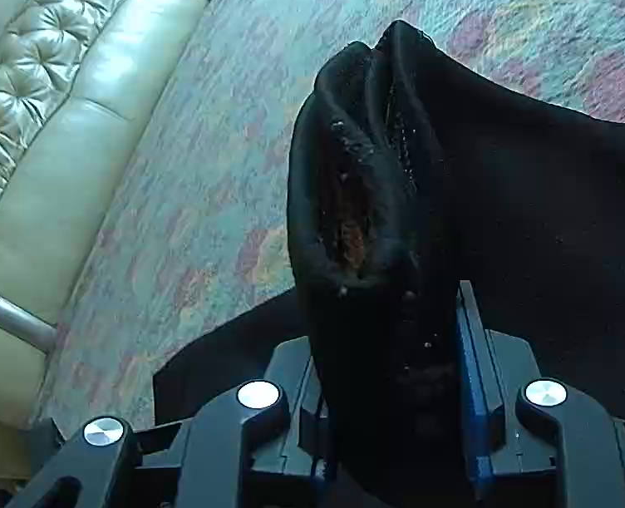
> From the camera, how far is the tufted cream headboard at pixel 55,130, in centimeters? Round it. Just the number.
131
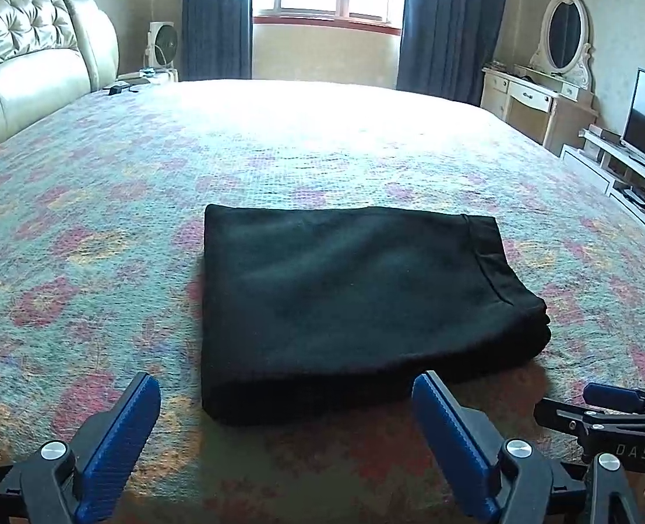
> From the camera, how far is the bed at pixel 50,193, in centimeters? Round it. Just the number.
50
